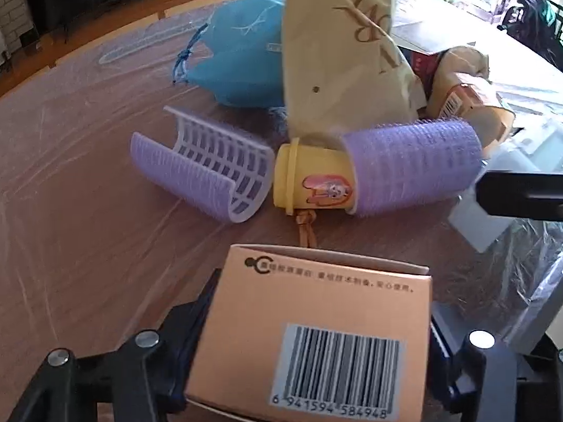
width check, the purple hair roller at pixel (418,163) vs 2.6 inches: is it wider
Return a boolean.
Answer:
False
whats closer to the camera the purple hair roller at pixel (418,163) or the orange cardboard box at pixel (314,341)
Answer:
The orange cardboard box
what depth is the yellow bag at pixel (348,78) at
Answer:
6 inches
